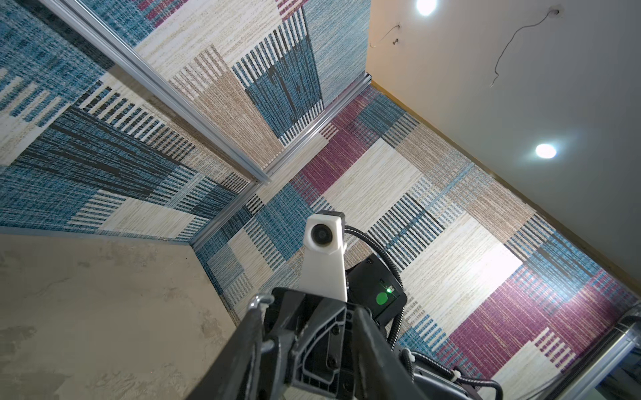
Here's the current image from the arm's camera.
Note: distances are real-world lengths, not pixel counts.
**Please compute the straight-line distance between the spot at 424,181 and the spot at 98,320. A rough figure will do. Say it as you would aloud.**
Ninety-one centimetres

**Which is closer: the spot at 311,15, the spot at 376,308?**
The spot at 376,308

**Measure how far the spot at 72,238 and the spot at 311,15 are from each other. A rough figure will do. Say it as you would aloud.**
Seventy-four centimetres

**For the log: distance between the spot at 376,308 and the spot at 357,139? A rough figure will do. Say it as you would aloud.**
Sixty-nine centimetres

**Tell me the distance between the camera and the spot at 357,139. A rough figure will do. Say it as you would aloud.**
Eighty-seven centimetres

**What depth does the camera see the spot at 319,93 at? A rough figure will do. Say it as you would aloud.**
Seventy-nine centimetres

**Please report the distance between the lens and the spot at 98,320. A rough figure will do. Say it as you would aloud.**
Forty-three centimetres

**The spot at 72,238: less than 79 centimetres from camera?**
Yes

